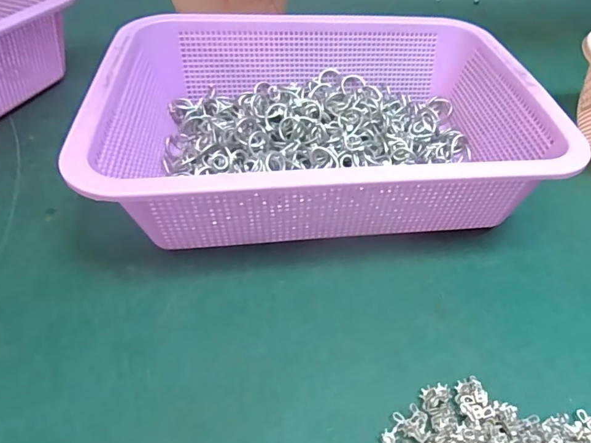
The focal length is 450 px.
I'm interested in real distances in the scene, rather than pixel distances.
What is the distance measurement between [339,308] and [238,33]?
254mm

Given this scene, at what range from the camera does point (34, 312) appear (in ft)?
0.915

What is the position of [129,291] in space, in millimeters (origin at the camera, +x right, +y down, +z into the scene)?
(-100, 42, 290)

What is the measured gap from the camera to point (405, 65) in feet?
1.330

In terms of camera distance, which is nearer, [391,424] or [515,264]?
[391,424]

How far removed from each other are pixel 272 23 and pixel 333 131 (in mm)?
119

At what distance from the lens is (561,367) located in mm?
243

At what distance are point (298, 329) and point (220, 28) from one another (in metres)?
0.262

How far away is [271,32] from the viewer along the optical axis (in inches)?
15.54

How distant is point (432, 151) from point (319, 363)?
0.636 ft

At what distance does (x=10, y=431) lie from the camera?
23.3cm

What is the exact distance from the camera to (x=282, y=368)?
0.251 metres

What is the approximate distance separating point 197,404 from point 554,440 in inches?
6.90

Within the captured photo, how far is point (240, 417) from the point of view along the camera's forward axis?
0.233 metres

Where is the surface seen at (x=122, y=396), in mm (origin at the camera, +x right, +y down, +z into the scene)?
(-86, 89, 243)

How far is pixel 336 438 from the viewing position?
0.224 meters

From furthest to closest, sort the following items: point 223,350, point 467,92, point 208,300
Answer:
point 467,92, point 208,300, point 223,350

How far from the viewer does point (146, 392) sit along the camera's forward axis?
245 millimetres

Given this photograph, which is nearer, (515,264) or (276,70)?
(515,264)

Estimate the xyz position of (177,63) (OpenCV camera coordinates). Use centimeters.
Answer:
(-9.7, -13.2, 39.1)

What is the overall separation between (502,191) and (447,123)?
0.131 meters

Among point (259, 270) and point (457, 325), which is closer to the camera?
point (457, 325)

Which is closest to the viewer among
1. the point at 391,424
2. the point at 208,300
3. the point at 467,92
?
the point at 391,424
